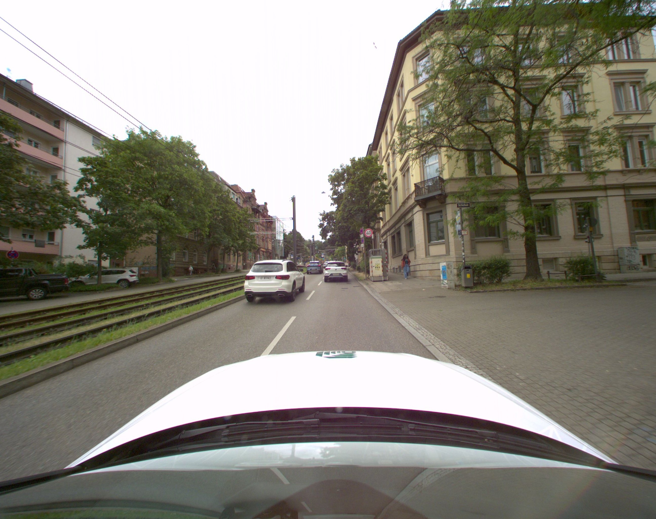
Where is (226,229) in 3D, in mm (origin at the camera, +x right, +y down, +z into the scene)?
(-16208, -4223, 37560)

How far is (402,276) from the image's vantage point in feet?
60.5

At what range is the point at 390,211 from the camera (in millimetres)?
24022

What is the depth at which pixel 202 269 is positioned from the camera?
1656 inches

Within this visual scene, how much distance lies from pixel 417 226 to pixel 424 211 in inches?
40.3

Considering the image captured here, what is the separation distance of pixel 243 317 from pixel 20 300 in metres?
17.6

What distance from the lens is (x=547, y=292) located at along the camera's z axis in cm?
866

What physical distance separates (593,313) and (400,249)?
16.3 meters

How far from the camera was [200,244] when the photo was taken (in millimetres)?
41291

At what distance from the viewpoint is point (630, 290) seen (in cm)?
831

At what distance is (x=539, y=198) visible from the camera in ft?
46.6

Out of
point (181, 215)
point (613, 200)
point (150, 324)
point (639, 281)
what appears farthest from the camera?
point (181, 215)

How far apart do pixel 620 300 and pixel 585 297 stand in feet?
2.60

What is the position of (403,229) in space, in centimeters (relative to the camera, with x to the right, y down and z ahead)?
(555, -218, 1928)

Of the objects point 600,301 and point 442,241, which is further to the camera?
point 442,241

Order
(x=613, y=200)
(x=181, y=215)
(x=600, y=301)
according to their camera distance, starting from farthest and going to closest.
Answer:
(x=181, y=215), (x=613, y=200), (x=600, y=301)

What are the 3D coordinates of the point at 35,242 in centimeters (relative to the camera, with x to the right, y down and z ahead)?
(-2742, -142, 2263)

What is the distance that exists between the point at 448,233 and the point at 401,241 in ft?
19.5

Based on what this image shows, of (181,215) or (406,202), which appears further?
(181,215)

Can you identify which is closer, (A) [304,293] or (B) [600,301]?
(B) [600,301]

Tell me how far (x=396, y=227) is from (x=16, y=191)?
75.0 feet

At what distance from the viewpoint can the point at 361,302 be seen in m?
9.22

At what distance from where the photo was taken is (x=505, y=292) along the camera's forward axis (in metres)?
9.36
